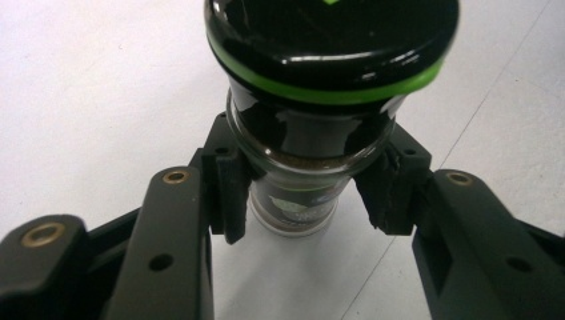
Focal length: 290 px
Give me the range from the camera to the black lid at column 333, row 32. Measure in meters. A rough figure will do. Around 0.04 m.
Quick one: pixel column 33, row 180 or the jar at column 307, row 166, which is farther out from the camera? Pixel column 33, row 180.
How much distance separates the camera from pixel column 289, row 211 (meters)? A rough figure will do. Around 0.09 m.
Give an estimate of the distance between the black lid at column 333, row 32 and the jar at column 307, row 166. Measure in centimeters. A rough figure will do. Around 3 cm.
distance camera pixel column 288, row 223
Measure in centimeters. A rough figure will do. Around 11 cm.
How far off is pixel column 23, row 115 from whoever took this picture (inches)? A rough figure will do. Around 6 in.
